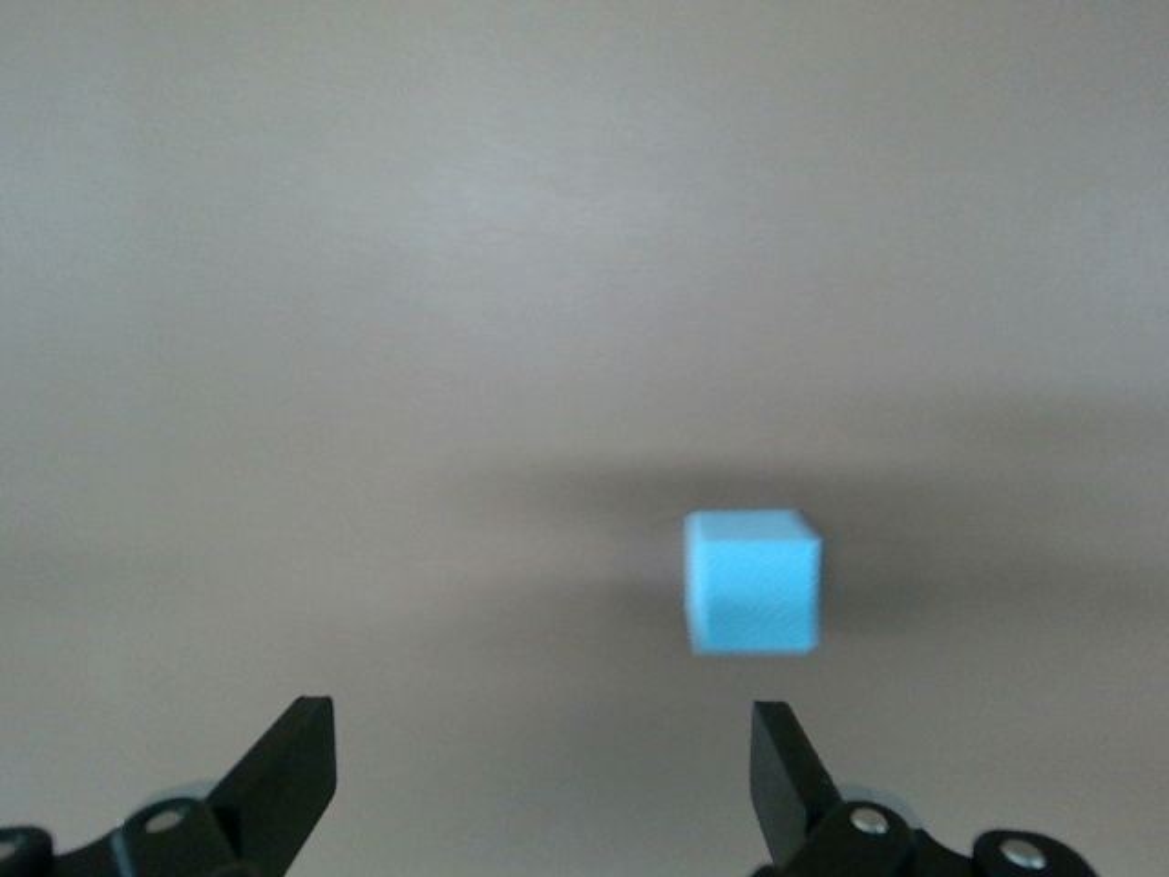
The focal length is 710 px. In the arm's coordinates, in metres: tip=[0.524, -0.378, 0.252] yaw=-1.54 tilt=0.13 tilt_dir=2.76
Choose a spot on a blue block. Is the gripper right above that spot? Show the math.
Blue block: at (753, 561)
Going straight down, the gripper lands at: (595, 463)
Error right in the picture ≈ 0.083 m
Error up in the picture ≈ -0.039 m
Picture right, in the arm's axes = (cos(yaw), sin(yaw)) = (cos(-1.54), sin(-1.54)) = (0.031, -1.000)
Picture up, in the arm's axes = (-sin(yaw), cos(yaw)) = (1.000, 0.031)
Move = error right × picture right + error up × picture up = 0.083 × (0.031, -1.000) + (-0.039) × (1.000, 0.031) = (-0.036, -0.084) m
New position = tip + move = (0.524, -0.378) + (-0.036, -0.084) = (0.488, -0.462) m
Distance to move = √((-0.036)² + (-0.084)²) = 0.091 m
Lined up (within 0.02 m)? 0.091 ≥ 0.02, so no
